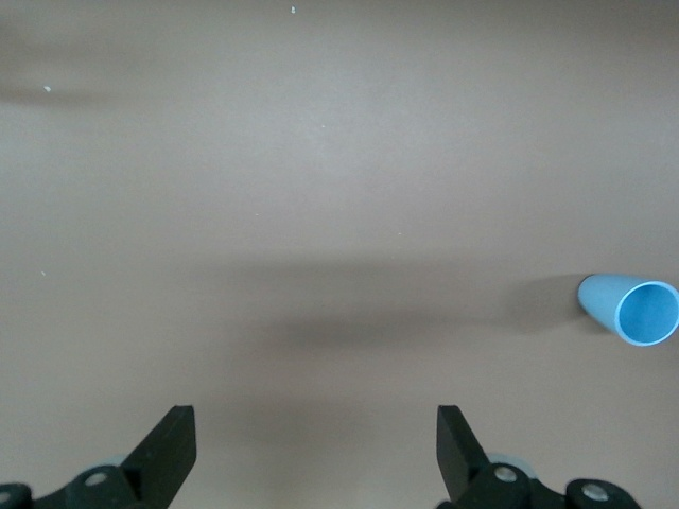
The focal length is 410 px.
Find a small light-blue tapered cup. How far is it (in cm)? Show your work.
Position in the image: (638, 308)
Endpoints: (622, 337), (634, 277)
Apparent size = sqrt((634 - 622)^2 + (337 - 277)^2) = 61 px
Actual size ≈ 8.0 cm
Distance from the camera = focal length * actual size / apparent size = 410 * 8.0 / 61 = 53.8 cm
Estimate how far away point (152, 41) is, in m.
0.520
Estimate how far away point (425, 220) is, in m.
0.564
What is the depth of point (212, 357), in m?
0.599
